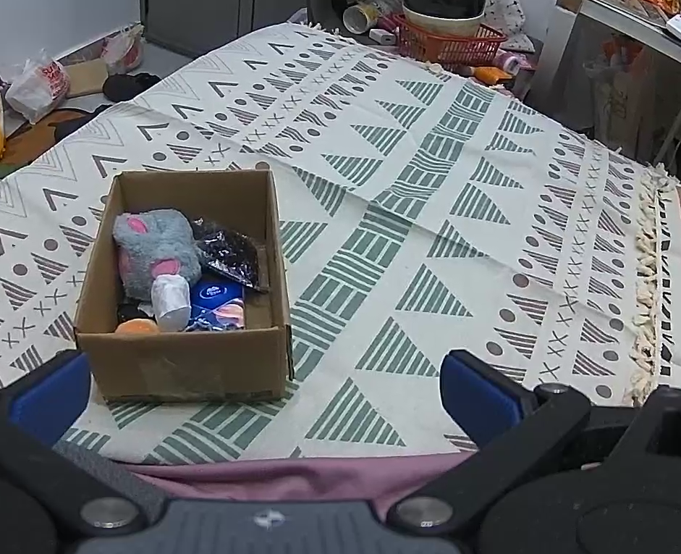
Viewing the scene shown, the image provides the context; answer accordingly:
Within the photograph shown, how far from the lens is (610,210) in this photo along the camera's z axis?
66.6 centimetres

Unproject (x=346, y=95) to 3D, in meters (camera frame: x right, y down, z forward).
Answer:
(0.012, -0.265, 0.766)

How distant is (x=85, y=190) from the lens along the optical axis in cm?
56.5

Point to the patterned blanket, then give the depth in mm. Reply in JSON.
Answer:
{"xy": [418, 207], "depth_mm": 604}

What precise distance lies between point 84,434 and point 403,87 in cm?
67.1

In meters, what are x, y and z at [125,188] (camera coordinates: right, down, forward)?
(-0.203, -0.082, 0.477)

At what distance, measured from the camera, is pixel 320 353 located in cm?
46.6

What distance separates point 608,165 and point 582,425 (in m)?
0.782

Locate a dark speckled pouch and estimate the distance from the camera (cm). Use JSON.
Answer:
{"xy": [231, 250], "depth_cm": 48.1}

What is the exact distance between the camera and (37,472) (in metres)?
0.064

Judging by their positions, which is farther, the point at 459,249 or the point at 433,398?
the point at 459,249

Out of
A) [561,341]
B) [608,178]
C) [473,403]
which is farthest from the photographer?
[608,178]

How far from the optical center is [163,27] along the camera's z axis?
167.9 cm

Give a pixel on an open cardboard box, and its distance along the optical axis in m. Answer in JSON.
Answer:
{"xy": [187, 359], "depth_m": 0.364}

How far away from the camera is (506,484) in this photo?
0.072 meters

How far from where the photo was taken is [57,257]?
502 mm

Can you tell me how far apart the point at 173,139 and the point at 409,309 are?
0.365 metres

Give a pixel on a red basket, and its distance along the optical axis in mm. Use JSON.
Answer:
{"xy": [451, 42], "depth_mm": 855}

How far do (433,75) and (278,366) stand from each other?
631 millimetres

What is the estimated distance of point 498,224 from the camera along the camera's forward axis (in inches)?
24.11

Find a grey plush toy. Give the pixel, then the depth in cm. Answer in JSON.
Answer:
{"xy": [158, 250], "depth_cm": 42.9}

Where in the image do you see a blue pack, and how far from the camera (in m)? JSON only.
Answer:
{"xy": [219, 298], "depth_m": 0.460}

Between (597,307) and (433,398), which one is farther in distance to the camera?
(597,307)
